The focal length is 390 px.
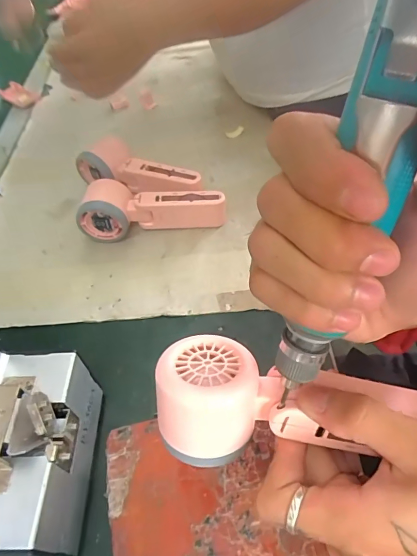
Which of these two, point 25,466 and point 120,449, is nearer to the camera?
point 25,466

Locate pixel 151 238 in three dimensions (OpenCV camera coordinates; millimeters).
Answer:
(-69, -47, 470)

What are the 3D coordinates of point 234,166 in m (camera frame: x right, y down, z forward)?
(0.037, -0.155, 0.538)

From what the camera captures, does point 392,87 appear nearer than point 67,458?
Yes

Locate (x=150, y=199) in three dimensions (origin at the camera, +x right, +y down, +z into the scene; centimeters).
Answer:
(-6.6, -9.0, 44.6)

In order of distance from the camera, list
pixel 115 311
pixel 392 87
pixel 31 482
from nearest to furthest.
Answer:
pixel 392 87 → pixel 31 482 → pixel 115 311

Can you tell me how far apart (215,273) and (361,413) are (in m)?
0.257

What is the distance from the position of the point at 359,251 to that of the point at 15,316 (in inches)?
14.94

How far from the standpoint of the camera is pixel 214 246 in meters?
0.456

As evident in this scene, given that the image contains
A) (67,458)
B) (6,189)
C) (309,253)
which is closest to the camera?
(309,253)

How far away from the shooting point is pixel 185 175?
477mm

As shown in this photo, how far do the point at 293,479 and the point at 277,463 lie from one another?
1.1cm

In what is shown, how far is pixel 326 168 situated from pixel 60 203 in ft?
1.560

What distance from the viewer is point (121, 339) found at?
0.391m

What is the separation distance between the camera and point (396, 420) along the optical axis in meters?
0.190

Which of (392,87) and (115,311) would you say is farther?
(115,311)

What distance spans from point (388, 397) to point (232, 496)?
12.1cm

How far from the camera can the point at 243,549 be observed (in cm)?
24.2

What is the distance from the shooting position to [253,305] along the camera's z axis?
0.397 m

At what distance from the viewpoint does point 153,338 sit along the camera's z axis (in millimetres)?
387

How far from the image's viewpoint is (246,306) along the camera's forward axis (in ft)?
1.302

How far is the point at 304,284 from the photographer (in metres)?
0.149

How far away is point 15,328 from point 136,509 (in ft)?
0.770
